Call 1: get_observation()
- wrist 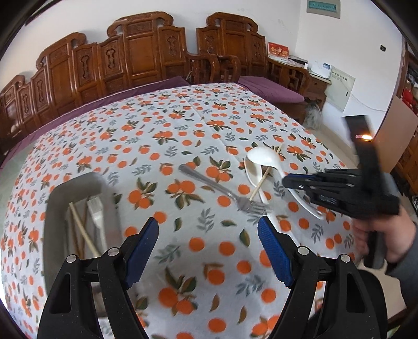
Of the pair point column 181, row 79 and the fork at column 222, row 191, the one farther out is point column 181, row 79.
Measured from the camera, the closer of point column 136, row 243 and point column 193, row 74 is point column 136, row 243.
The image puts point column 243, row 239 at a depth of 20.7 cm.
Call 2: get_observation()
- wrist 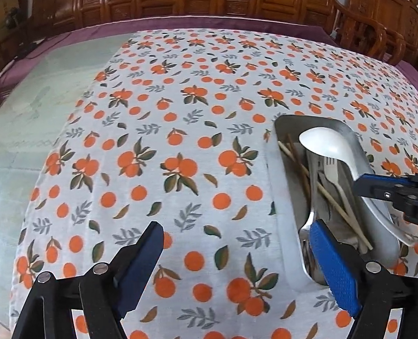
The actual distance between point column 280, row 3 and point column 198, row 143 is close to 119.8 cm.
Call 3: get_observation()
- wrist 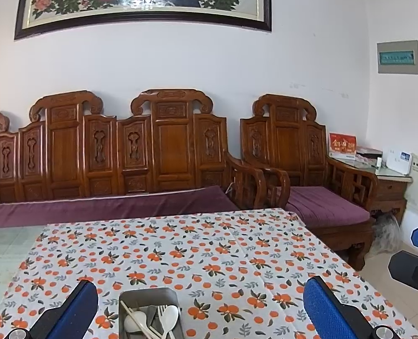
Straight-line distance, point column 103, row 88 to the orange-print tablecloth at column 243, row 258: 139.2 cm.
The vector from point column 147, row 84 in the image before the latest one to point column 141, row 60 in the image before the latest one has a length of 11.8 cm.
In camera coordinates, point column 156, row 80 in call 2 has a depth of 40.5 cm.
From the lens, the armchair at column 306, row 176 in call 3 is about 181.3 cm away.
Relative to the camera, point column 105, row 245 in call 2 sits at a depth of 22.1 cm.
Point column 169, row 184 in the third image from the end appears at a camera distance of 26.6 cm.
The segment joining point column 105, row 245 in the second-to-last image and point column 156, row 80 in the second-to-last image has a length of 32.1 cm.
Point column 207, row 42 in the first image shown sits 99.8 cm from the camera.
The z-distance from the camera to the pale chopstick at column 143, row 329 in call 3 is 40.7 cm.
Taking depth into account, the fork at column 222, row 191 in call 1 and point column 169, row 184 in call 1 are 9.0 cm apart.
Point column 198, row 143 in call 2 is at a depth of 30.7 cm.
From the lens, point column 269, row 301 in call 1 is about 14.7 cm away.
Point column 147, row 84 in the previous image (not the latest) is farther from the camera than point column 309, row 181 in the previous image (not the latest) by 13.2 cm.
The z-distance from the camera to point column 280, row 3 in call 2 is 95.4 cm.
